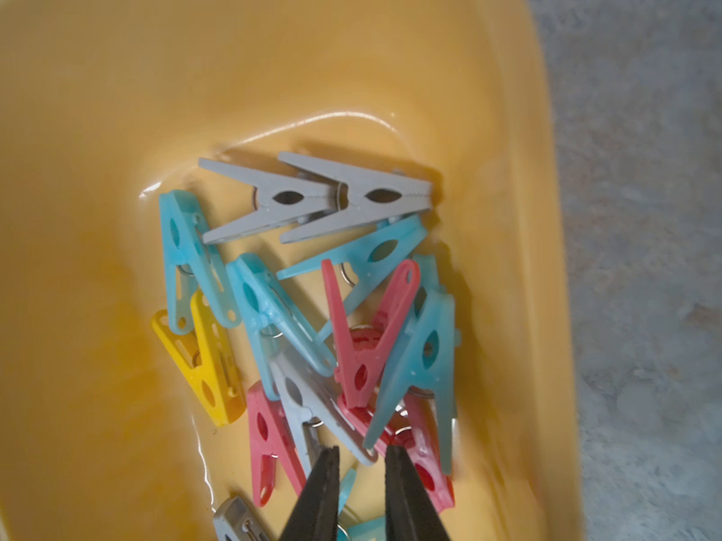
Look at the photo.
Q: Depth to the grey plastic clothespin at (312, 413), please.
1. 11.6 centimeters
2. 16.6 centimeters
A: 1
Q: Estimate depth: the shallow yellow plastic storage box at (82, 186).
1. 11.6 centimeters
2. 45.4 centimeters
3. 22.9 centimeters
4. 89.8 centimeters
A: 1
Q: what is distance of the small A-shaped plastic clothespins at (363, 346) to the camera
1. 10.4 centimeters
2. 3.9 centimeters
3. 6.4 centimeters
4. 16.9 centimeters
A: 1
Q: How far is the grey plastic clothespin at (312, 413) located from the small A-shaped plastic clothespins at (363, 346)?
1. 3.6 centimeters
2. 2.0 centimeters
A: 1
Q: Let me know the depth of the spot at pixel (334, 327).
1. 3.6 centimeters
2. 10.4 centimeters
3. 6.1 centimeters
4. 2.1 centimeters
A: 2
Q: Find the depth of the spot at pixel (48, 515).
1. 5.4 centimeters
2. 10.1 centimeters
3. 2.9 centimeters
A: 2
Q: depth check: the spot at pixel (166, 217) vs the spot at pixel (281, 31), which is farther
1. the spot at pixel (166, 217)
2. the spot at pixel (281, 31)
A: 1
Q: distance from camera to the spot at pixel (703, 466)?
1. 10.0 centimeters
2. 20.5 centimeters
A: 1
